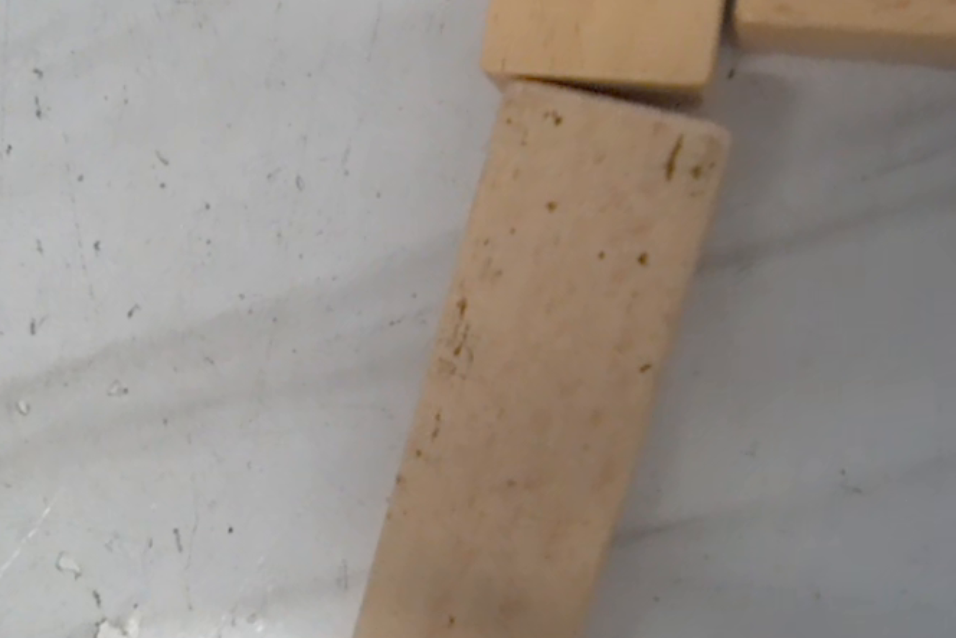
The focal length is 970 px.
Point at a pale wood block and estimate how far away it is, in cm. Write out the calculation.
Position in the image: (523, 445)
Opposite edges: (416, 413), (636, 475)
Apparent size = √((636 − 416)² + (475 − 413)²) = 229 px
Actual size ≈ 3.0 cm
Distance from the camera = focal length × actual size / apparent size = 970 × 3.0 / 229 = 12.7 cm
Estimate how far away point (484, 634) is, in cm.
13.1
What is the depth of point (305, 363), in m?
0.154
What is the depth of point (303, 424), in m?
0.155
